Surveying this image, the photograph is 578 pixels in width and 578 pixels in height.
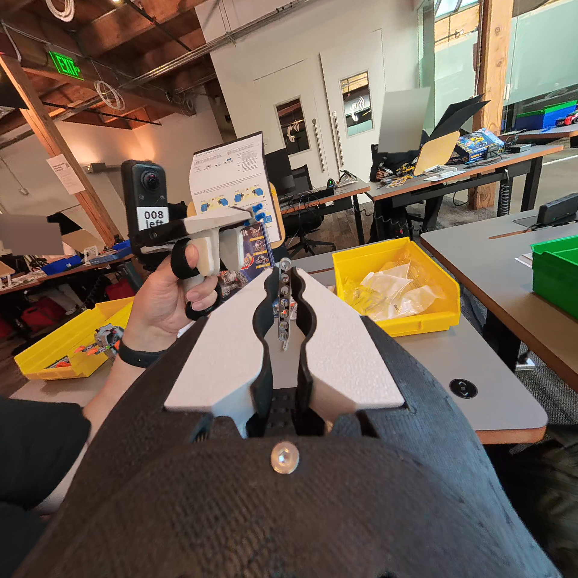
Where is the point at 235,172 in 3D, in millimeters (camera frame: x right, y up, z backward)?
(-184, 401, -838)

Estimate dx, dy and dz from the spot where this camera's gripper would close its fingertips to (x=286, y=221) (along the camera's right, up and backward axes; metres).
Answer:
(-0.022, 0.617, -2.108)

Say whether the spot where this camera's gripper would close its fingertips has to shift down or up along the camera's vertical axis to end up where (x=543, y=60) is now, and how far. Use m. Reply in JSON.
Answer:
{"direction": "up", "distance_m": 2.956}

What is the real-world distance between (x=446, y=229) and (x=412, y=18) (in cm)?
460.4

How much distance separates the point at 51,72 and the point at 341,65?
3988 millimetres

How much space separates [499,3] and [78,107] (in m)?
5.914

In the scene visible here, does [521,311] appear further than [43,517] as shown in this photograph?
Yes

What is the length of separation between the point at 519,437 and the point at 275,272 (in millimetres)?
405

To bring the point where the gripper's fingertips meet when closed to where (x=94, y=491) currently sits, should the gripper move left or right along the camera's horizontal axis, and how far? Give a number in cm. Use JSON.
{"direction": "left", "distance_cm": 3.8}

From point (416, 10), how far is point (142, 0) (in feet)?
12.221

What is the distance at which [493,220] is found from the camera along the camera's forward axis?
85.8 cm

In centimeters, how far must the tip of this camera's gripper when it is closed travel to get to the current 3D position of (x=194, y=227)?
12.1

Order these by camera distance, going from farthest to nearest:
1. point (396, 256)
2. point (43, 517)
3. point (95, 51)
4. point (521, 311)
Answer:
point (95, 51), point (396, 256), point (521, 311), point (43, 517)

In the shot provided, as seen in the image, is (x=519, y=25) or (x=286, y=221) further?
(x=519, y=25)

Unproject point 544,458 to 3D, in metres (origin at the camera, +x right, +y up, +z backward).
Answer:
(0.427, -0.283, -0.406)

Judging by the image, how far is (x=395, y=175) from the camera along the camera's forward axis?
2.248 m

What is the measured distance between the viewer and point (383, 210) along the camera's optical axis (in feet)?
6.904

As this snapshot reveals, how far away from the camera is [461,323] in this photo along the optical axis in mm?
478

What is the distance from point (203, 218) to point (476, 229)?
0.954 metres

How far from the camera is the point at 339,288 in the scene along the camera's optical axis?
1.819 ft

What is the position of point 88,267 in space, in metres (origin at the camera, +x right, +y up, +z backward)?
(-2.056, 0.224, -2.493)

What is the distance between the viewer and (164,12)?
3228mm

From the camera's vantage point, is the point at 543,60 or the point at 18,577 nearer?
the point at 18,577

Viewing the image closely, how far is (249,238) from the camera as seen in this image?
78.3cm

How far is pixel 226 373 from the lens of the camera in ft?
0.238

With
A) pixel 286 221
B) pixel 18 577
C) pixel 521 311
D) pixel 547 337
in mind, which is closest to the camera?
pixel 18 577

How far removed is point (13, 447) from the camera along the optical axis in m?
0.252
